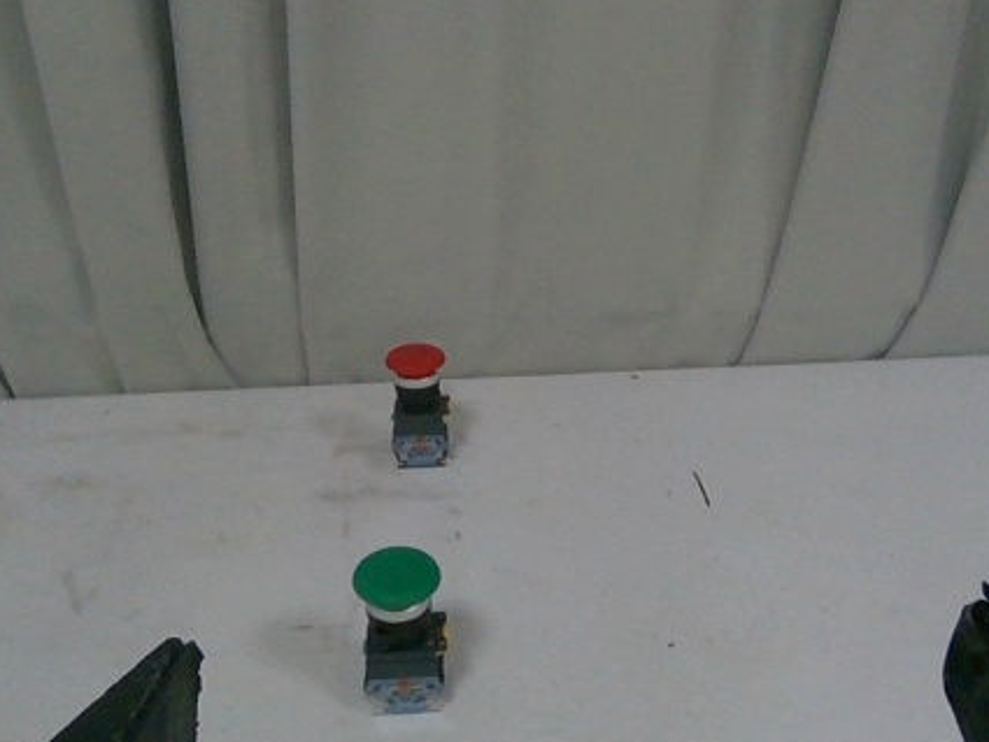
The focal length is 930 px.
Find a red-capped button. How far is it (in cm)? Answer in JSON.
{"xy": [420, 359], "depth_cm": 58.4}
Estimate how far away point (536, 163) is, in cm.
60.7
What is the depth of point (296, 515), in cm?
57.0
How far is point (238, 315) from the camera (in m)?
0.67
